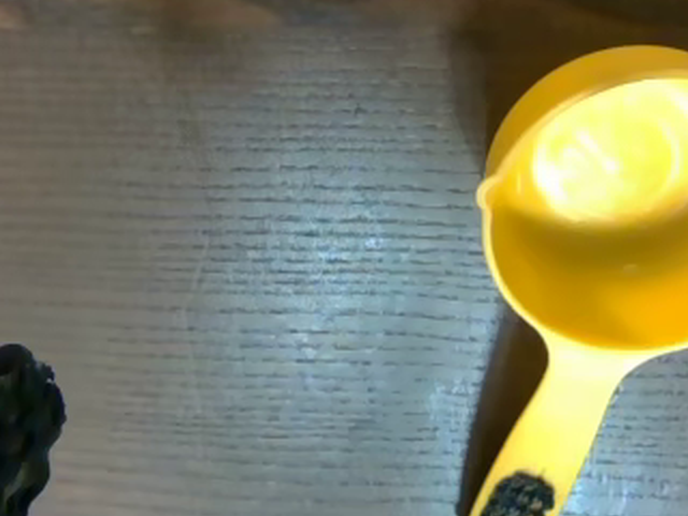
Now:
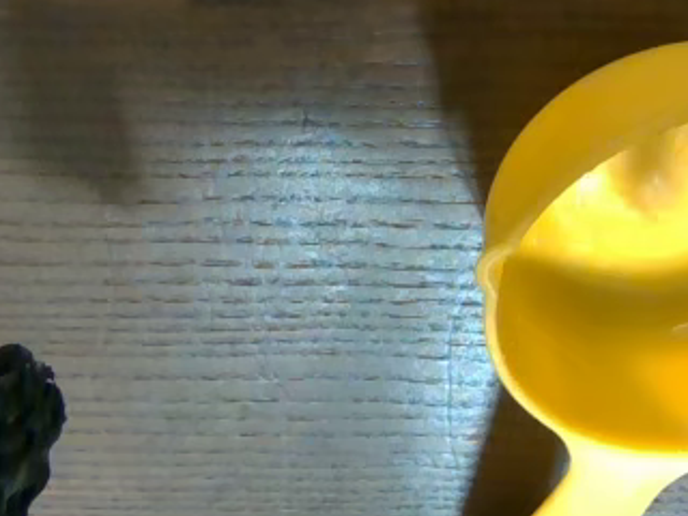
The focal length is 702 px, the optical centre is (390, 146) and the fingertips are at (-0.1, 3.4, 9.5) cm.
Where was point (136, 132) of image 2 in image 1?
[235, 116]
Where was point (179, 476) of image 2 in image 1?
[248, 397]
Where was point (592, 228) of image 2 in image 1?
[566, 189]
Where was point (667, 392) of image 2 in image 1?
[622, 312]
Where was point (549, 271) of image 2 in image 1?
[533, 221]
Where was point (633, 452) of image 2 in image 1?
[595, 349]
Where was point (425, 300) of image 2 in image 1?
[441, 250]
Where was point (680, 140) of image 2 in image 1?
[623, 119]
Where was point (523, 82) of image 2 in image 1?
[514, 82]
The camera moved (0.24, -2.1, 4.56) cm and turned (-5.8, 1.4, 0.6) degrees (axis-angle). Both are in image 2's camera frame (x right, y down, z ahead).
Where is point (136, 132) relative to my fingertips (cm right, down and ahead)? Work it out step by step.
Match in image 1: (235, 116)
Lens distortion: small
With the camera's turn undone = (235, 116) rotated by (5.8, -1.4, -0.6) degrees = (215, 46)
Shift in y = 46 - 132 = -86 px
Pixels from centre = 46 - 146 = -100 px
Depth = (focal length * move down - pixels from centre * move ahead) / shift = (702 * (-2.1) - (-100) * 4.56) / (-86) = (-1474.2 - (-456)) / (-86) = -1018.2 / (-86) = 11.8 cm
Right of the camera = (x - centre x) * depth / focal length = (136 - 390) * 11.8 / 702 = -4.3 cm
Down from the camera = (y - centre y) * depth / focal length = (132 - 146) * 11.8 / 702 = -0.2 cm
From the fingertips = (right, down, depth) - fingertips = (-4.3, -0.2, 11.8) - (-0.1, 3.4, 9.5) = (-4.2, -3.6, 2.3) cm
Between the fingers? no
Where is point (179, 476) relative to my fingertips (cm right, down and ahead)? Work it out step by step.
Match in image 1: (248, 397)
Lens distortion: small
With the camera's turn undone = (248, 397) rotated by (5.8, -1.4, -0.6) degrees = (237, 322)
Shift in y = 322 - 476 = -154 px
Pixels from centre = 322 - 146 = 176 px
Depth = (focal length * move down - pixels from centre * move ahead) / shift = (702 * (-2.1) - 176 * 4.56) / (-154) = (-1474.2 - 802.56) / (-154) = -2276.76 / (-154) = 14.8 cm
Right of the camera = (x - centre x) * depth / focal length = (179 - 390) * 14.8 / 702 = -4.4 cm
Down from the camera = (y - centre y) * depth / focal length = (476 - 146) * 14.8 / 702 = 7.0 cm
From the fingertips = (right, down, depth) - fingertips = (-4.4, 7.0, 14.8) - (-0.1, 3.4, 9.5) = (-4.3, 3.6, 5.3) cm
Between the fingers? no
